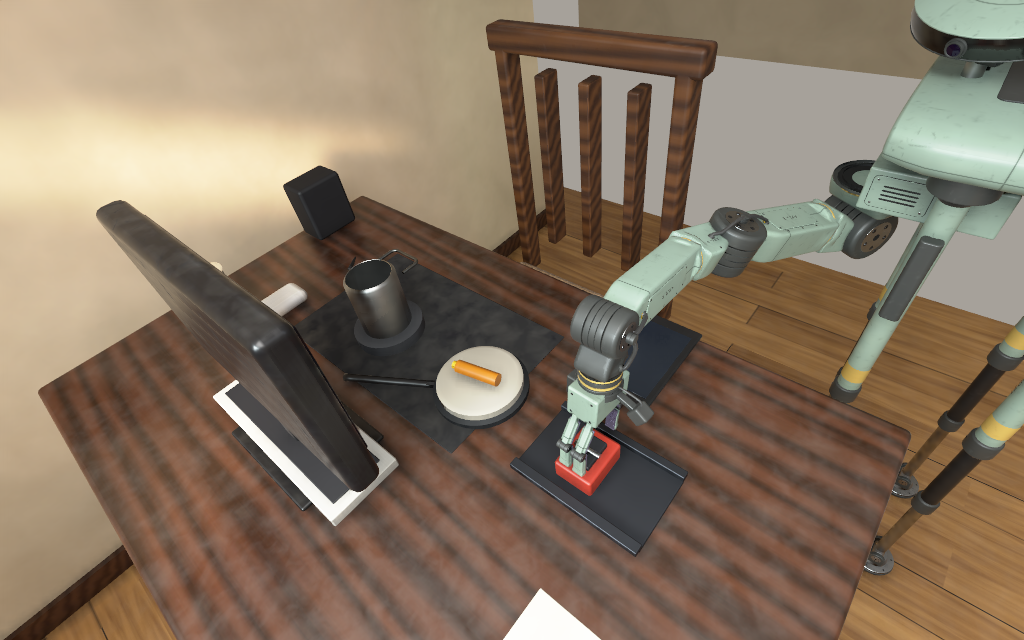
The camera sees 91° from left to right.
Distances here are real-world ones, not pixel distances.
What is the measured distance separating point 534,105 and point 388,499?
1.97 m

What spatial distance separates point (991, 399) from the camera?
66.46 inches

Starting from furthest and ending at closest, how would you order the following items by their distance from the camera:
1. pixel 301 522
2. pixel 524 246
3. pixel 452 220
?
pixel 452 220 → pixel 524 246 → pixel 301 522

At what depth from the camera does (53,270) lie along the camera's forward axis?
3.962ft

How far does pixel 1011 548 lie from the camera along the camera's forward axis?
137.2 cm

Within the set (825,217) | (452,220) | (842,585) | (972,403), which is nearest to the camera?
(842,585)

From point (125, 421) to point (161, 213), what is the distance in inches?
23.08

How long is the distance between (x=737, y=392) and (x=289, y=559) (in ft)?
2.65

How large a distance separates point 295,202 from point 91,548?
1248 millimetres

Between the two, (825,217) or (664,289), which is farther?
(825,217)

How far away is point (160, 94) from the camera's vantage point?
1.23m

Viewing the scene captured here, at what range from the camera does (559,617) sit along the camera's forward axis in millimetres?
688

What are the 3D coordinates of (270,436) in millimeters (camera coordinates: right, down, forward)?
(-450, 217, 937)

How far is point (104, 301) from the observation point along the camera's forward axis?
4.308ft

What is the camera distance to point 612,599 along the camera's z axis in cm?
69.9

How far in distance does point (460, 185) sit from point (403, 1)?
70.3 cm

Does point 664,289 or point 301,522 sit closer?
point 664,289

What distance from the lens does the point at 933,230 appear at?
2.635ft

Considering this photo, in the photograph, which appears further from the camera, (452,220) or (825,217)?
(452,220)

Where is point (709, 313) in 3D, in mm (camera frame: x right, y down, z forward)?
(832, -27, 2121)

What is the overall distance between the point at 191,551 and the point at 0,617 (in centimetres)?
119.0

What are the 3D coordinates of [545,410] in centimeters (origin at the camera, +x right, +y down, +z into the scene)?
(6.2, 16.8, 93.4)

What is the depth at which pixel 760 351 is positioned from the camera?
1948 millimetres
